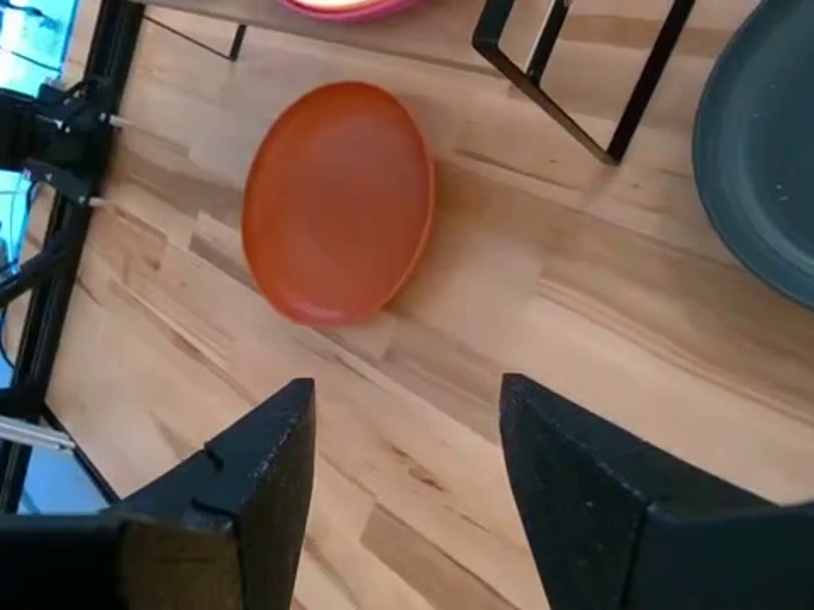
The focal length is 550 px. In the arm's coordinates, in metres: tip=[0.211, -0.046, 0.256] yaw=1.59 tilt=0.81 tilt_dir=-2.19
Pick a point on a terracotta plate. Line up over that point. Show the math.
Terracotta plate: at (340, 178)
Going straight down, the gripper lands at: (675, 367)
Error right in the picture: about -0.233 m
Error up in the picture: about 0.152 m
Picture right, in the arm's axes = (cos(yaw), sin(yaw)) = (cos(1.59), sin(1.59)) = (-0.019, 1.000)
Picture up, in the arm's axes = (-sin(yaw), cos(yaw)) = (-1.000, -0.019)
Move = error right * picture right + error up * picture up = -0.233 * (-0.019, 1.000) + 0.152 * (-1.000, -0.019) = (-0.148, -0.236) m
Goal = tip + move = (0.211, -0.046) + (-0.148, -0.236) = (0.063, -0.282) m
Distance to move = sqrt((-0.148)^2 + (-0.236)^2) = 0.279 m
Already lined up (within 0.02 m)? 0.279 >= 0.02, so no
